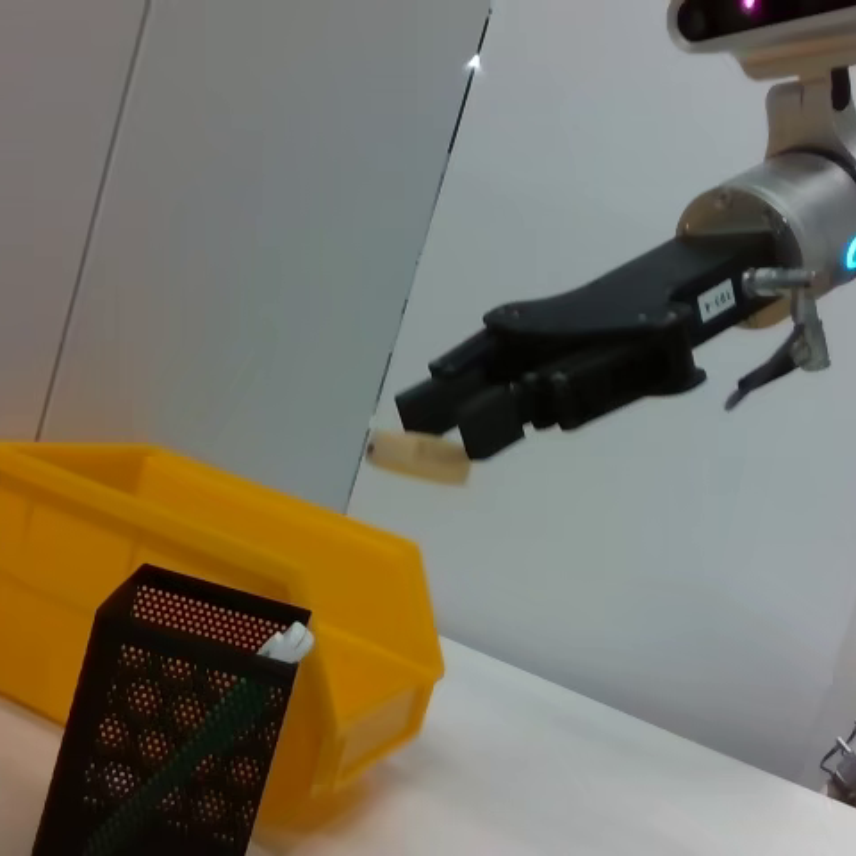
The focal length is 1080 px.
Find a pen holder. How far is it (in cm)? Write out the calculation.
Pixel: (181, 705)
Endpoints: (73, 705), (271, 758)
Size in the image = sqrt((271 - 73)^2 + (758 - 705)^2) = 205 px
True size: about 7.0 cm
Depth = focal length * true size / size in the image = 1080 * 7.0 / 205 = 36.9 cm
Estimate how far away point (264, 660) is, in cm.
36.6
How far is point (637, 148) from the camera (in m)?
0.85
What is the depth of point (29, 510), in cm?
52.3
